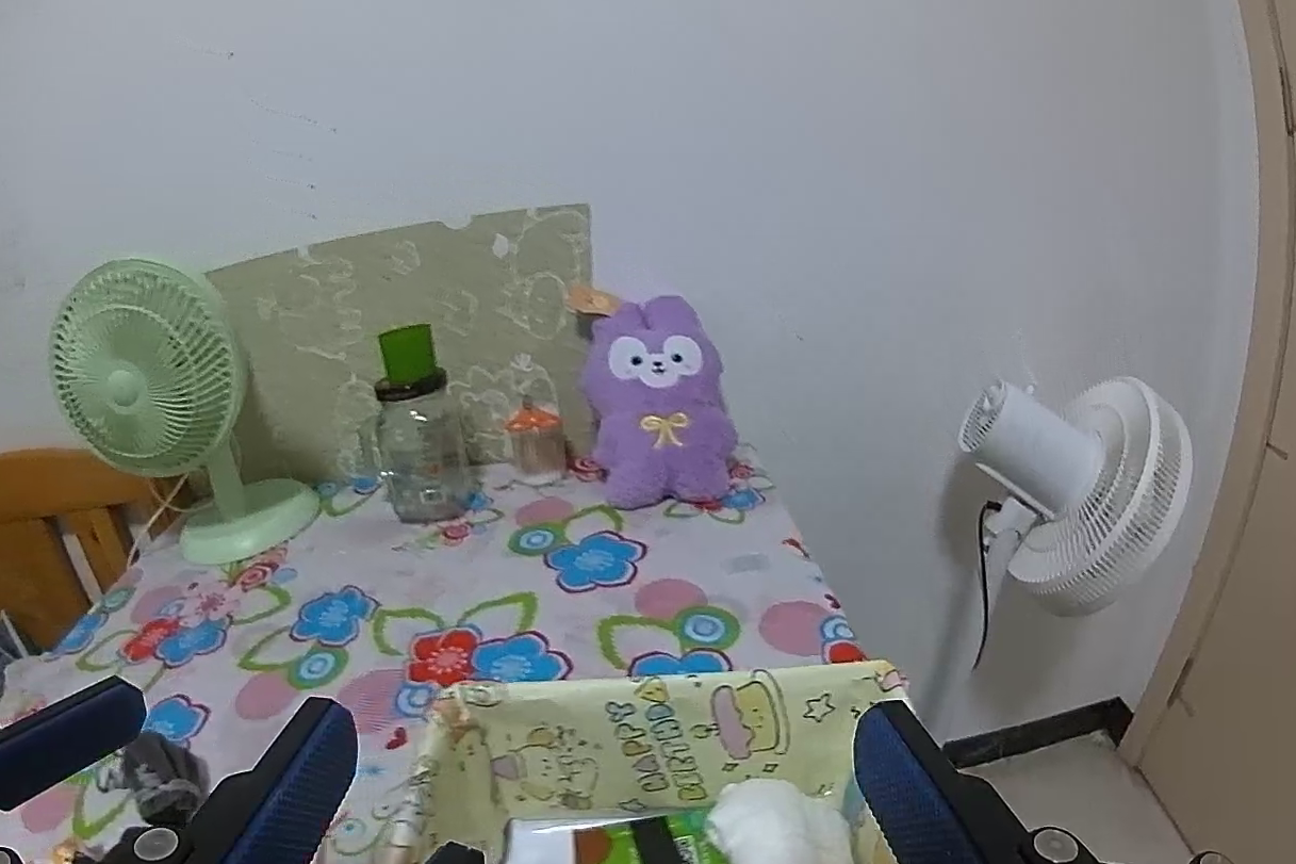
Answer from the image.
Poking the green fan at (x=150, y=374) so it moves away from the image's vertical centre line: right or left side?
right

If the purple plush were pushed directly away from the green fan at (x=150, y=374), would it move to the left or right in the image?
right

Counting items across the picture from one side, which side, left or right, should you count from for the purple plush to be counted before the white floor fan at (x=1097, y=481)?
left

